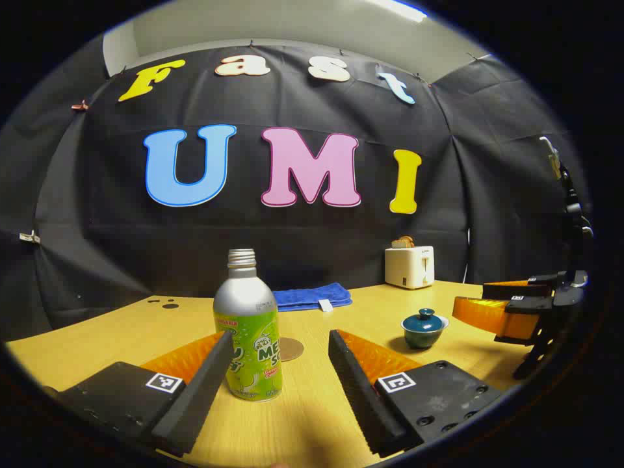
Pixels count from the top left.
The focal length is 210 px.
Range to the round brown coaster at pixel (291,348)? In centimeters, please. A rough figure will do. 29 centimetres
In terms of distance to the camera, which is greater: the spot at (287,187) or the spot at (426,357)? the spot at (287,187)
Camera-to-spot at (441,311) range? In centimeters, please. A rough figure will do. 40 centimetres
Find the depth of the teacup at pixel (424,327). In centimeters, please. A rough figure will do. 24 centimetres
